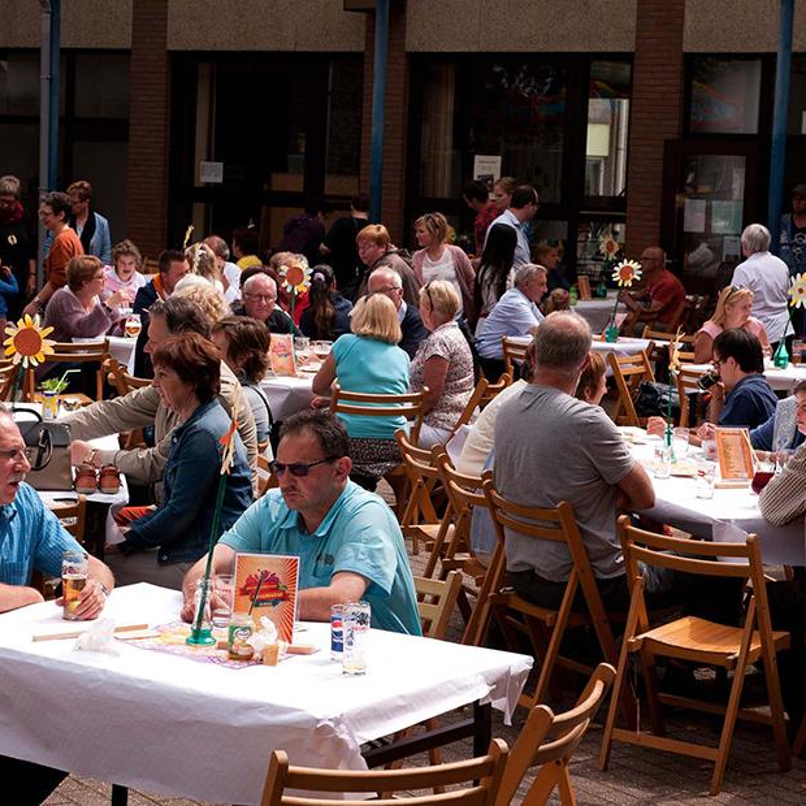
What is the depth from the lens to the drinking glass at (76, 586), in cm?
492.6
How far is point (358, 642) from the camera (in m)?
4.520
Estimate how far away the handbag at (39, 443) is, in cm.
699.6
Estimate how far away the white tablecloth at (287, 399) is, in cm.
1102.3
